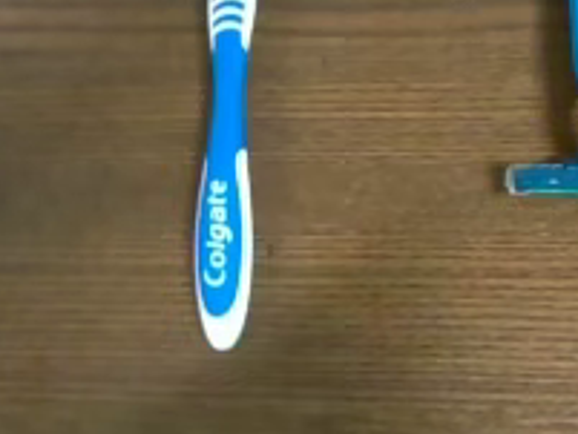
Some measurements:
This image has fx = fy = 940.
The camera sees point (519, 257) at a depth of 21.6 cm.
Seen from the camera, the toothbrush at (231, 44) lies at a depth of 24.4 cm.
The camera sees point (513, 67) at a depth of 24.3 cm.
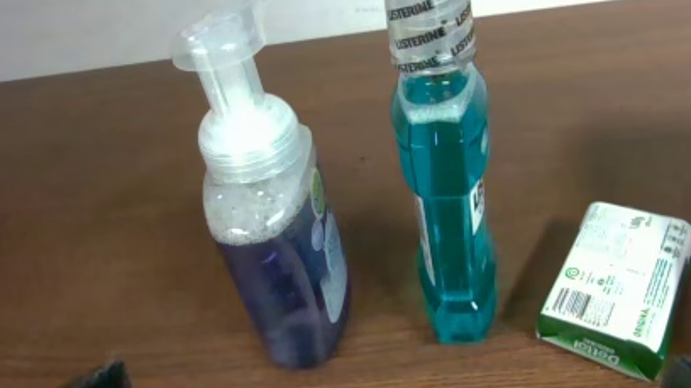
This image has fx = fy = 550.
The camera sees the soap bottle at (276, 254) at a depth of 23.3 cm.
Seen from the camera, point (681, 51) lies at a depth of 45.0 cm.
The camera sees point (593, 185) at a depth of 34.4 cm.
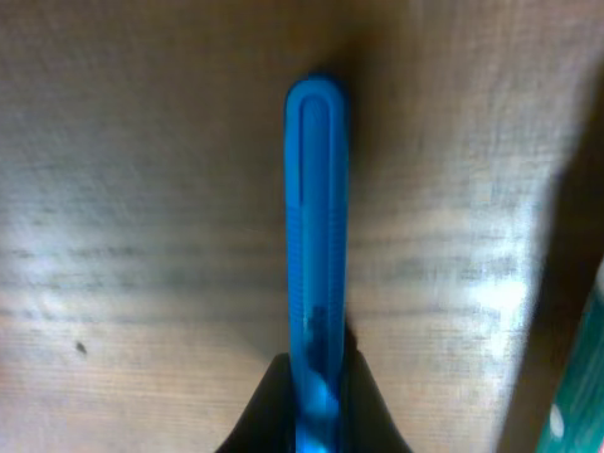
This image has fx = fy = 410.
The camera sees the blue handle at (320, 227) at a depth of 6.7 cm.
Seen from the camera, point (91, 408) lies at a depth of 12.6 cm.
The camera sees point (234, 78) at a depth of 7.1 cm.
